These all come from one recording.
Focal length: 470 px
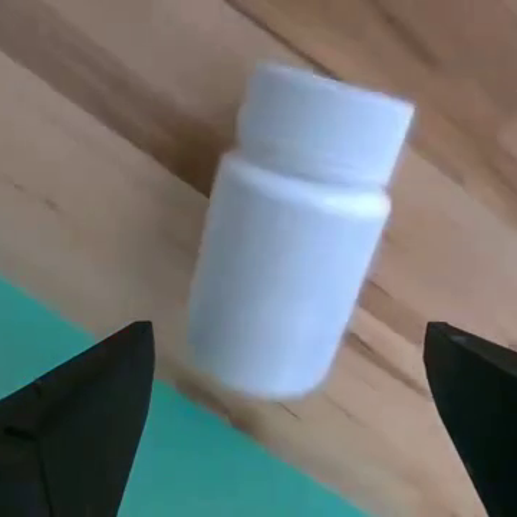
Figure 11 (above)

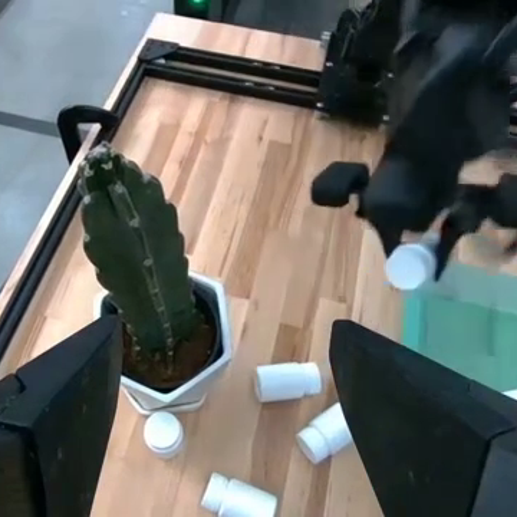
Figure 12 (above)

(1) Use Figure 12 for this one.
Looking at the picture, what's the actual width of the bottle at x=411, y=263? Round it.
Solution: 4 cm
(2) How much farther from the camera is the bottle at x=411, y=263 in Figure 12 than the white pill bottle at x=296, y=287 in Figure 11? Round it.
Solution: 31 cm
